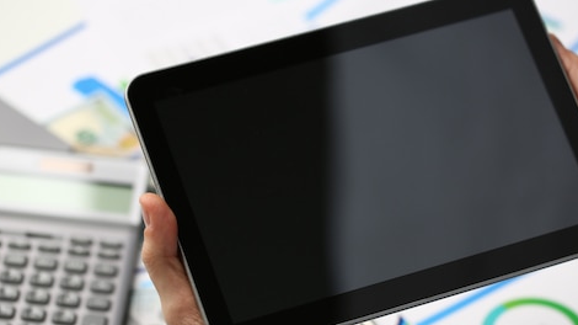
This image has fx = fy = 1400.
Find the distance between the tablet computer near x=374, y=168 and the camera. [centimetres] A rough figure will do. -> 85 centimetres.
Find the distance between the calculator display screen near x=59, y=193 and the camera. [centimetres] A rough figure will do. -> 95 centimetres.
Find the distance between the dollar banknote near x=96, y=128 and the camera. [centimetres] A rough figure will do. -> 104 centimetres.
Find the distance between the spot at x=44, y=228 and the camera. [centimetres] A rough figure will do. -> 94 centimetres.
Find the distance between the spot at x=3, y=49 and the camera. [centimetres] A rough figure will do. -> 109 centimetres.
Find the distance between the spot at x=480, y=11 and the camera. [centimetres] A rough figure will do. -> 88 centimetres.
